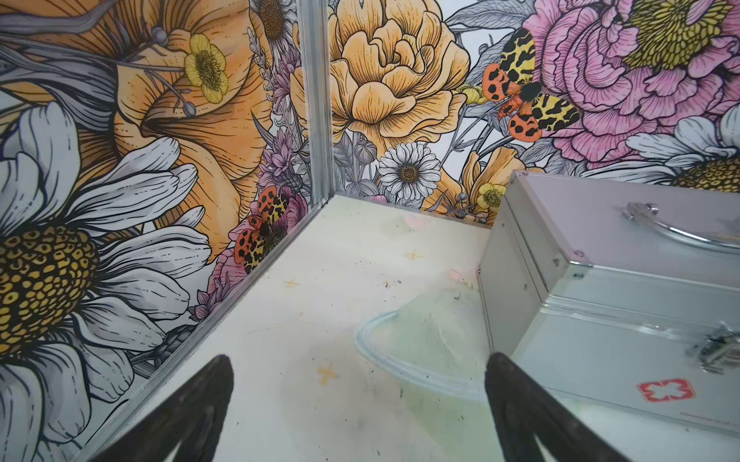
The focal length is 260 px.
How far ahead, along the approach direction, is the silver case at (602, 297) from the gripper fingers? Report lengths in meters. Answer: around 0.083 m
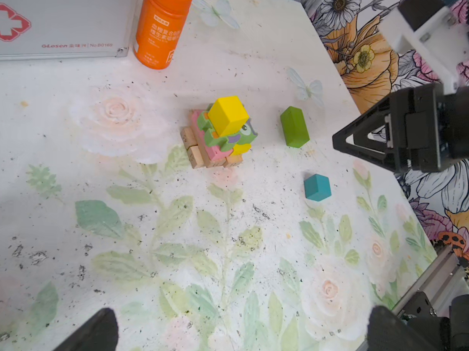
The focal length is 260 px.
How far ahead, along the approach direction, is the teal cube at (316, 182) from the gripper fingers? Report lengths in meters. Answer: around 0.306 m
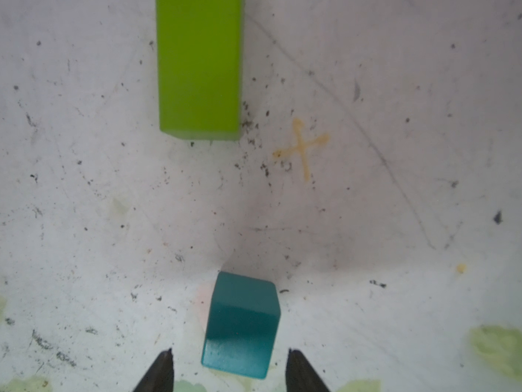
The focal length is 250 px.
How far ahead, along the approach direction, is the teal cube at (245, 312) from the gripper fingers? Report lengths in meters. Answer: around 0.015 m
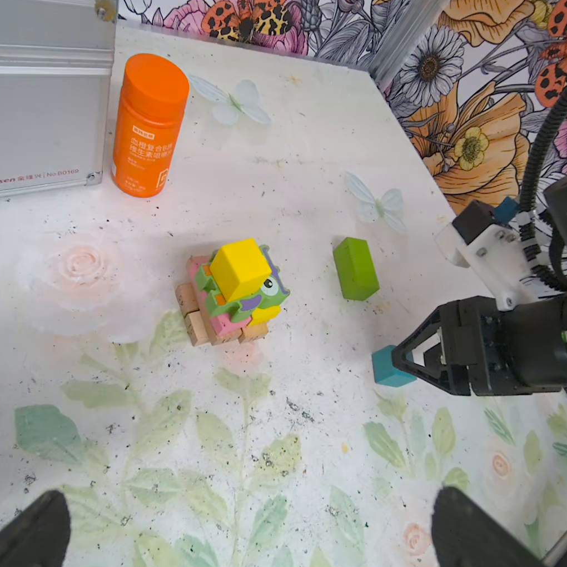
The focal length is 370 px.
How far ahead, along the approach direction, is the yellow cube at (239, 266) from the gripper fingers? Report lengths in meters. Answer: around 0.188 m
